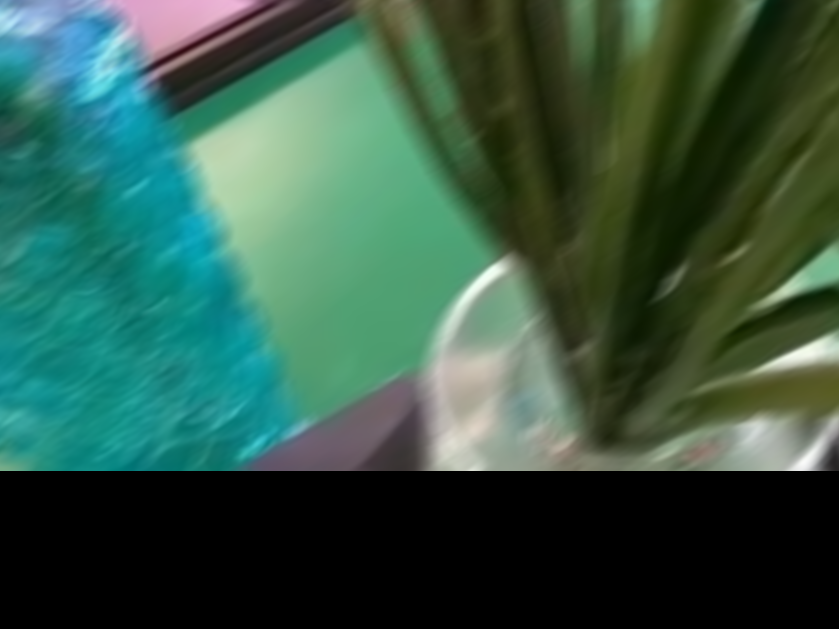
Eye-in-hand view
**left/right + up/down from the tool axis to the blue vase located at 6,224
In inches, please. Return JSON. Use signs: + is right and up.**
{"right_in": -3.5, "up_in": 0.8}

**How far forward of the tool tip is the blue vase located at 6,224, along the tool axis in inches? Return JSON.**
{"estimate_in": 0.8}

